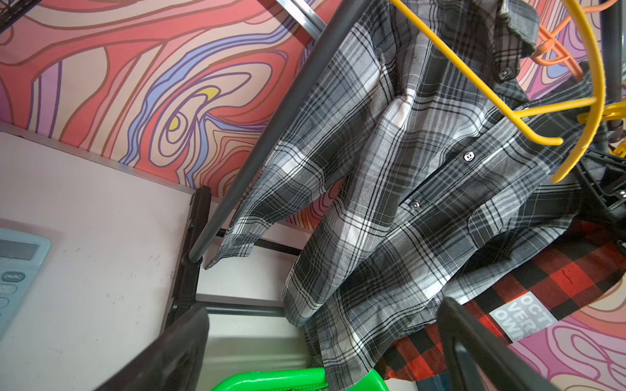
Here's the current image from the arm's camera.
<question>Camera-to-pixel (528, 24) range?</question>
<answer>24.5 centimeters.</answer>
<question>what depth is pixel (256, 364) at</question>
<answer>39.9 centimeters.</answer>
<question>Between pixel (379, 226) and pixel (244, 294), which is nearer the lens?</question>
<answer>Pixel (379, 226).</answer>
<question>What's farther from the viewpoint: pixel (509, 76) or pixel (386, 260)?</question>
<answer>Pixel (386, 260).</answer>
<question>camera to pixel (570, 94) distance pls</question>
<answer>27.4 centimeters.</answer>
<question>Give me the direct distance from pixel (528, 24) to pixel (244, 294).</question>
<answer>59.1 centimeters.</answer>
